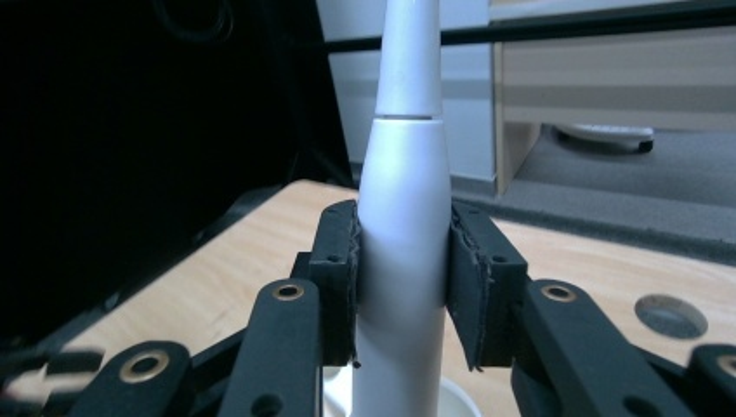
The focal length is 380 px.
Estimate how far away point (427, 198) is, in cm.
8.9
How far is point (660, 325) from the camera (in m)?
0.314
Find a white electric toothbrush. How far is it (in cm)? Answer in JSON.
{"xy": [405, 200], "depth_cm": 8.8}
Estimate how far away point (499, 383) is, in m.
0.300
